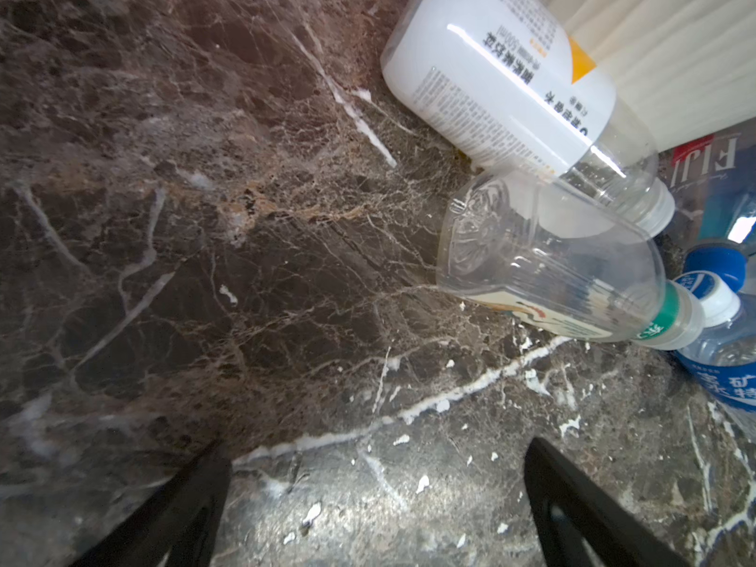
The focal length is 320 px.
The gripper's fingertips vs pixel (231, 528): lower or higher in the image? higher
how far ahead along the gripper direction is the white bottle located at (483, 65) 3.8 inches
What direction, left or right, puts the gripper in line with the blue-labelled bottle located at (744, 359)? right
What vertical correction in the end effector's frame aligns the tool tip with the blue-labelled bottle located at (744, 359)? down 2.0 inches
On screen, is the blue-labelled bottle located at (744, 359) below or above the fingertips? above
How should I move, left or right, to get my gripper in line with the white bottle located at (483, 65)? right
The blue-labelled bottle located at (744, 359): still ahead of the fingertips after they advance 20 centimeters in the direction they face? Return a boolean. false
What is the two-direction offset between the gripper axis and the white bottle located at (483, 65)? right 1.9 inches, then up 4.0 inches
